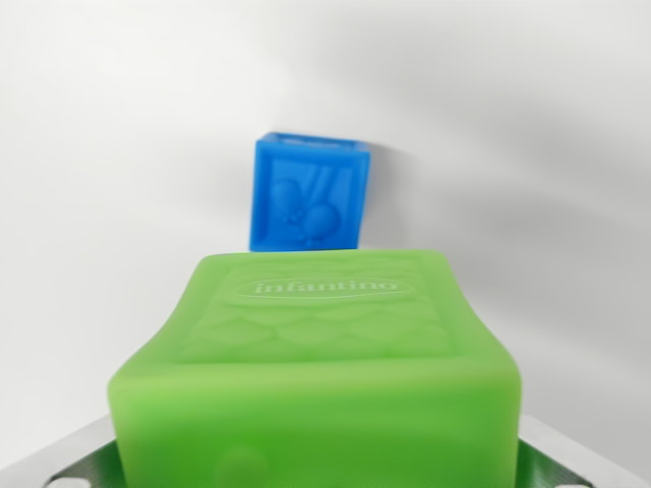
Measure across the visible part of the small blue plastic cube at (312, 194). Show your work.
Physical size ≈ 5.2 cm
Opposite edges: (254, 191), (364, 198)
Size in the image = √((364 − 254)² + (198 − 191)²) = 110 px
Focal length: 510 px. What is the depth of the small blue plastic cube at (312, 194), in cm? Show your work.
Depth = focal length × physical size ÷ size in the image = 510 × 5.2 ÷ 110 = 24.1 cm
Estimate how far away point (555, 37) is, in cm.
27.1
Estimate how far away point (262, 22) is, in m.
0.270
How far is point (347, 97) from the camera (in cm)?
28.0
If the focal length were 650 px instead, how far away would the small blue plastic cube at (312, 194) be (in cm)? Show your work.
Depth = focal length × physical size ÷ size in the image = 650 × 5.2 ÷ 110 = 30.7 cm
